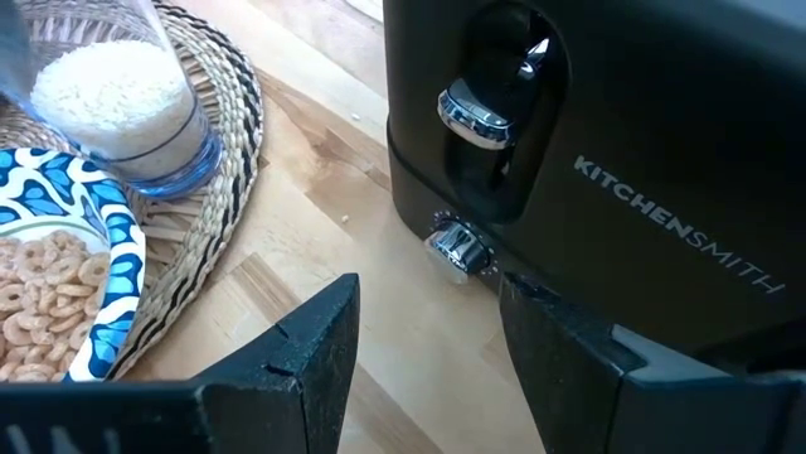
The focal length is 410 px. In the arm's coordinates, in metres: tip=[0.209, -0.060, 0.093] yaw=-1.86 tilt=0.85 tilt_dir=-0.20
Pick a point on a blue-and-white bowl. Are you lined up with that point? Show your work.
Blue-and-white bowl: pixel (59, 196)
Going straight down, the gripper lands at: (442, 362)
Gap right in the picture: about -0.201 m
Gap up in the picture: about 0.079 m
Picture right, in the arm's axes = (cos(yaw), sin(yaw)) = (cos(-1.86), sin(-1.86)) = (-0.285, -0.958)
Picture up, in the arm's axes = (-sin(yaw), cos(yaw)) = (0.958, -0.285)
Move = gap right * picture right + gap up * picture up = -0.201 * (-0.285, -0.958) + 0.079 * (0.958, -0.285) = (0.133, 0.170) m
New position = tip + move = (0.209, -0.060) + (0.133, 0.170) = (0.342, 0.110) m
Distance to move = sqrt(0.133^2 + 0.170^2) = 0.216 m
Lined up (within 0.02 m)? 0.216 >= 0.02, so no
